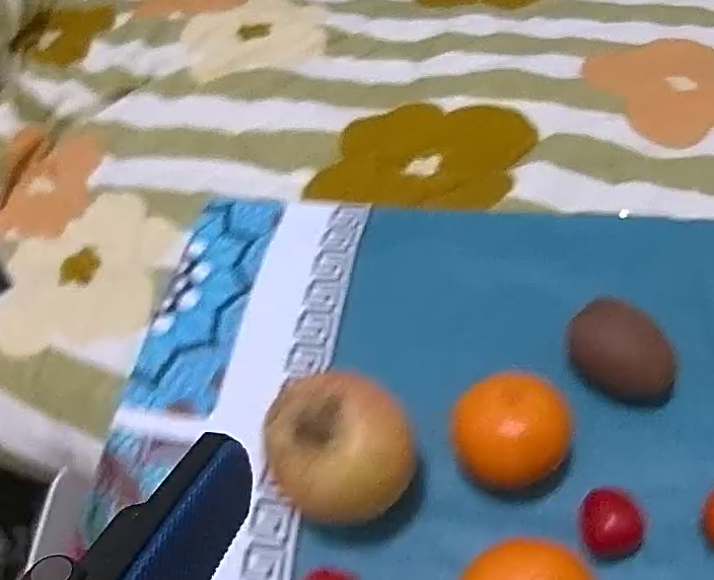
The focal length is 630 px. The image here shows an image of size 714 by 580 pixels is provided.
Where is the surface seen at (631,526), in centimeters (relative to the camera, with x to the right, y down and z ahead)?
(11.9, 11.0, 24.9)

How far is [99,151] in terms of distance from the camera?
0.91 m

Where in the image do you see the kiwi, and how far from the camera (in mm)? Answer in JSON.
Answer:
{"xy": [621, 349], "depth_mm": 300}

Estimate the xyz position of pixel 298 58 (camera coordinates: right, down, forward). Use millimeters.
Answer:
(-107, -369, 967)

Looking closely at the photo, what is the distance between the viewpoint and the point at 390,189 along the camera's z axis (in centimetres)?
74.1

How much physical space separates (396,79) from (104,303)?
521 mm

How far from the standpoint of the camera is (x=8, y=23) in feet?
2.98

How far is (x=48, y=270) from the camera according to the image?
0.75 metres

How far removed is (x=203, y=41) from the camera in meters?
1.02

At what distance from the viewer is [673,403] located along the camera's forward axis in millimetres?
306

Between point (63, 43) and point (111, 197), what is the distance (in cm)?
47.0

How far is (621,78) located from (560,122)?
0.15 meters

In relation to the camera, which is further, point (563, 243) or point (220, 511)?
point (563, 243)

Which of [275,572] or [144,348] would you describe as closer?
[275,572]

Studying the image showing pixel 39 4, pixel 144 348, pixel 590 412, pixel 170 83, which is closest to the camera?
pixel 590 412

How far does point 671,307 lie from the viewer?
0.35m

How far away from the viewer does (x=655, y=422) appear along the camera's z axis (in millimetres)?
302

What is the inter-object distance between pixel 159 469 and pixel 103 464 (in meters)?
0.04
